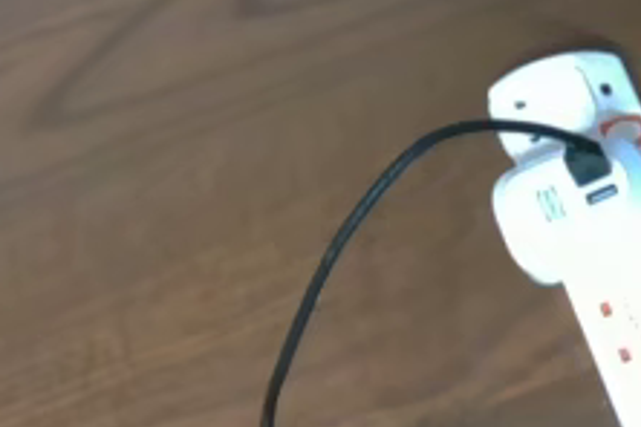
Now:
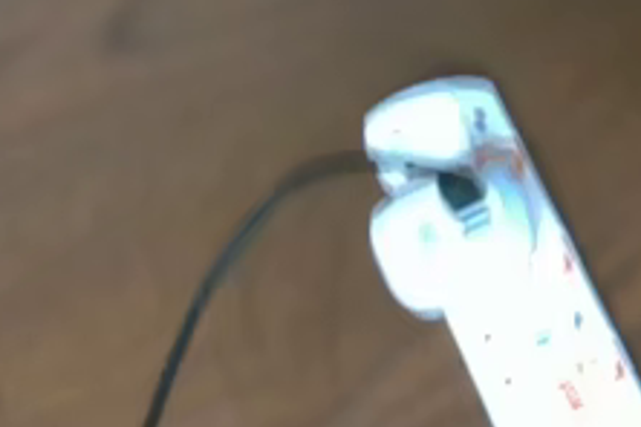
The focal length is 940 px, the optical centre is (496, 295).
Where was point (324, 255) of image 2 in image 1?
[446, 220]
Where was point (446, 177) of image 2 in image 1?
[572, 150]
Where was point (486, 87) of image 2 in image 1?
[613, 62]
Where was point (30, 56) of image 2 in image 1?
[167, 18]
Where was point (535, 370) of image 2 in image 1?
out of view
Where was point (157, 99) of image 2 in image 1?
[286, 62]
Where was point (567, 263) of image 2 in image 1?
out of view
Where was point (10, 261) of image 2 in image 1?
[143, 215]
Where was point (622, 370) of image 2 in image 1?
out of view
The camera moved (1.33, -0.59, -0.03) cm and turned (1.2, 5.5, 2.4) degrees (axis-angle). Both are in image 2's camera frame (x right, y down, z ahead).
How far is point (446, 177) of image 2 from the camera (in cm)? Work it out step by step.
In image 1: (572, 150)
Lens distortion: small
Corrected for the turn = (572, 150) rotated by (-1.2, -5.5, -2.4) degrees = (476, 169)
Parallax in x = 476 − 446 = 30 px
Pixels from centre = 476 − 496 = -20 px
Depth = (focal length × move right − pixels from centre × move ahead) / parallax = (940 × 1.33 − (-20) × (-0.03)) / 30 = (1250.2 − 0.6) / 30 = 1249.6 / 30 = 41.7 cm
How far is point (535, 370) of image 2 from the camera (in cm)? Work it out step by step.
In image 1: out of view, so can't triangulate
Depth ≈ 41.4 cm
